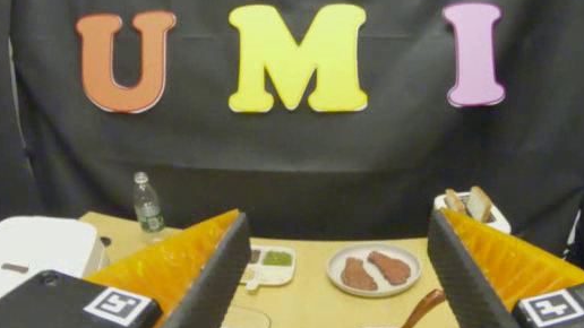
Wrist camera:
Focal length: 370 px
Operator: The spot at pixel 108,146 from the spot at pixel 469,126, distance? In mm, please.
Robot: 984
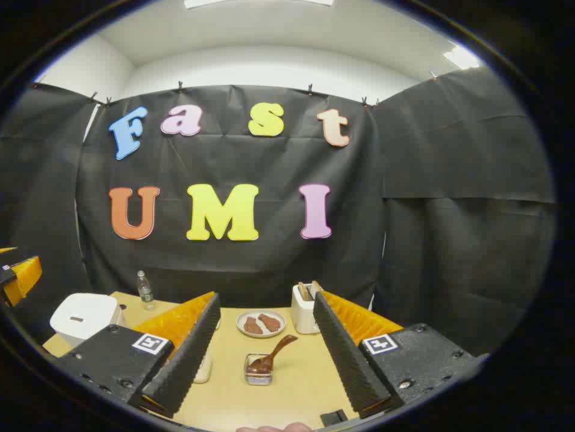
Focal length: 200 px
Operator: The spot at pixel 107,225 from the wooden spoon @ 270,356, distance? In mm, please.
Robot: 1004
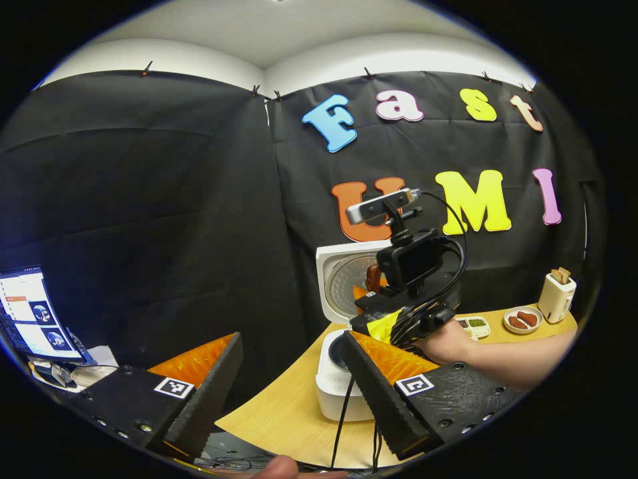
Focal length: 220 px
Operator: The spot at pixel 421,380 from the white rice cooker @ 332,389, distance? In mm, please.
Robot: 292
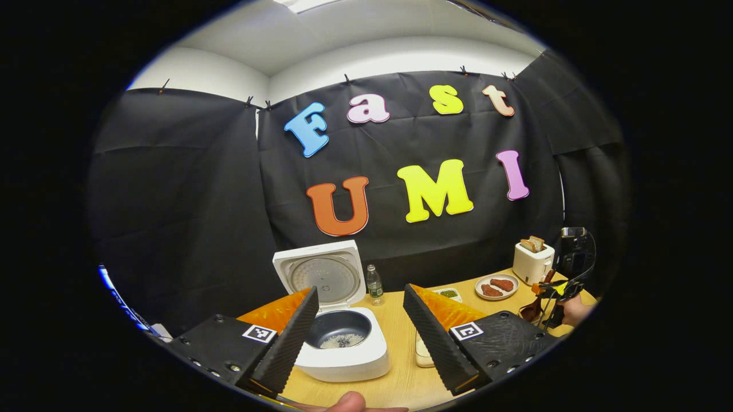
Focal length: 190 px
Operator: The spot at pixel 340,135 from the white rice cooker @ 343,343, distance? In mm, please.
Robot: 986
